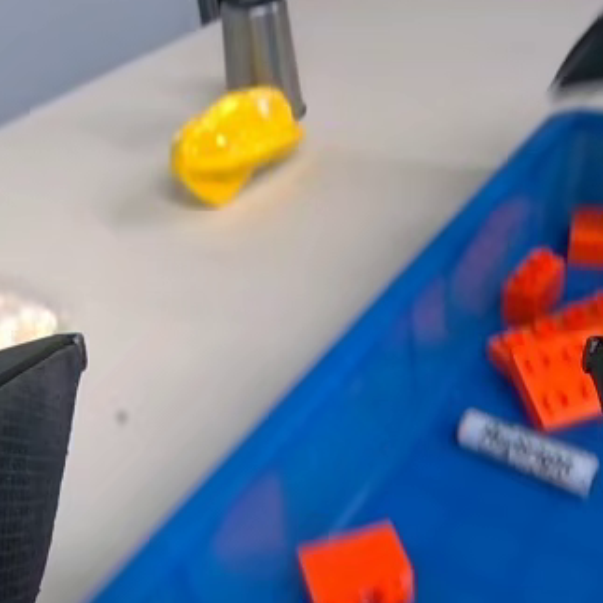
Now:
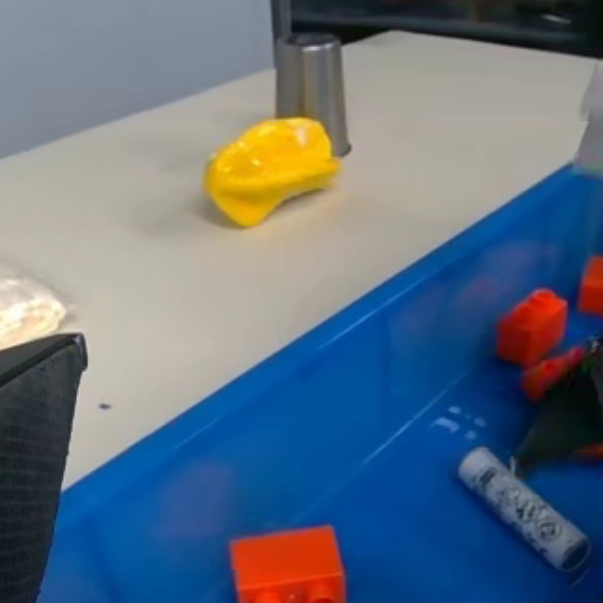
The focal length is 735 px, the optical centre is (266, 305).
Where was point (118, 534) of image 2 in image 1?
[202, 575]
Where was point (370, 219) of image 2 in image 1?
[343, 183]
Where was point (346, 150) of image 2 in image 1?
[302, 110]
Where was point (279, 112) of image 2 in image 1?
[231, 81]
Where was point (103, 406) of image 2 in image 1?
[120, 416]
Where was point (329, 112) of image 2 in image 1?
[282, 76]
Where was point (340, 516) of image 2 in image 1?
[392, 506]
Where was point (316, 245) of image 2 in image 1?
[295, 217]
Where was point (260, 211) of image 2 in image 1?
[232, 189]
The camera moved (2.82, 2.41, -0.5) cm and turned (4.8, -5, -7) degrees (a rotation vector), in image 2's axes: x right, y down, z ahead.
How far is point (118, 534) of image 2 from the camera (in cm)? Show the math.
In image 1: (202, 575)
Lens distortion: small
Without the rotation = (202, 575) rotated by (-4.8, 5, 7) degrees = (228, 639)
Shift in x = 228 − 118 = 110 px
Pixels from centre = 228 − 266 = -38 px
Depth = (focal length × move right − pixels from centre × move ahead) / shift = (735 × 2.82 − (-38) × (-0.5)) / 110 = (2072.7 − 19) / 110 = 2053.7 / 110 = 18.7 cm
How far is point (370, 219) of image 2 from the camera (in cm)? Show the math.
In image 1: (343, 183)
Lens distortion: small
Without the rotation = (343, 183) rotated by (-4.8, 5, 7) degrees = (418, 258)
Shift in x = 418 − 370 = 48 px
Pixels from centre = 418 − 266 = 152 px
Depth = (focal length × move right − pixels from centre × move ahead) / shift = (735 × 2.82 − 152 × (-0.5)) / 48 = (2072.7 − (-76)) / 48 = 2148.7 / 48 = 44.8 cm
